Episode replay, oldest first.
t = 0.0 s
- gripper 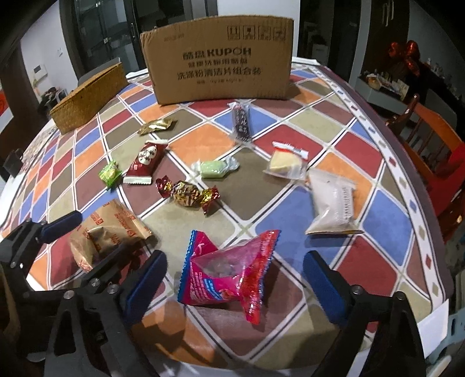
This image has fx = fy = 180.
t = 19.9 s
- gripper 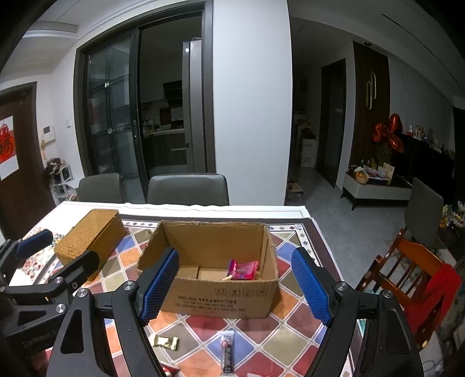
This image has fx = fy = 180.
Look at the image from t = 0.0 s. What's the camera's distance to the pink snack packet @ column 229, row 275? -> About 9 cm.
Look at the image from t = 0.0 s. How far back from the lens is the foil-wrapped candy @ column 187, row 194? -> Around 15 cm.
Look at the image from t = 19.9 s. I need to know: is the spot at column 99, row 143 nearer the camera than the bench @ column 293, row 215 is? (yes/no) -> No.
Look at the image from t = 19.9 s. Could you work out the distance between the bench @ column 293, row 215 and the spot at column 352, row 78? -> The distance is about 234 cm.
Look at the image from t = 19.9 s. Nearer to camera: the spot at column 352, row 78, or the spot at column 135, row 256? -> The spot at column 135, row 256 is nearer.
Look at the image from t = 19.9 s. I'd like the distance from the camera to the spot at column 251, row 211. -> The camera is 68 cm from the spot at column 251, row 211.
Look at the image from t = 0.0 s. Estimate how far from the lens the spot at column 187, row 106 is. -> 27 cm or so.
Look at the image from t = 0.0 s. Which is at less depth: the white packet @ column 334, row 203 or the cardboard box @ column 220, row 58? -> The white packet is in front.
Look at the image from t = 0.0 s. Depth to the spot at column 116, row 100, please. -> About 36 cm.
